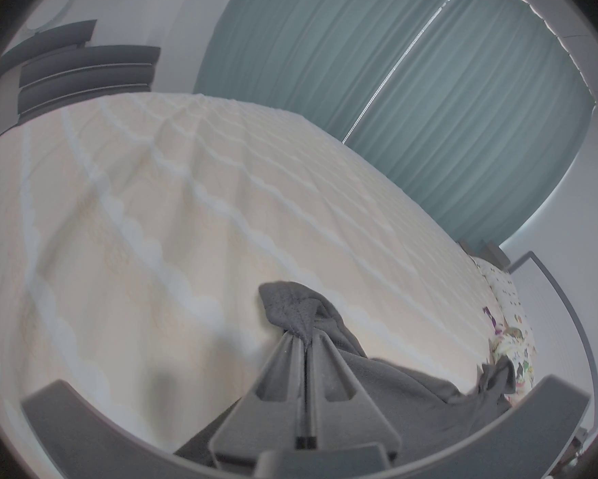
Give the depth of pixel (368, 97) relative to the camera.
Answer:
~100.6 cm
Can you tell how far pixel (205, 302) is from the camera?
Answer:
~9.9 cm
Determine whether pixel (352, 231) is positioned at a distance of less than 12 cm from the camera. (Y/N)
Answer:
N
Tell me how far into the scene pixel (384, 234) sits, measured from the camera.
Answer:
~31.0 cm
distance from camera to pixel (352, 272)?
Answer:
~18.9 cm
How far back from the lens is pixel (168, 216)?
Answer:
~12.2 cm
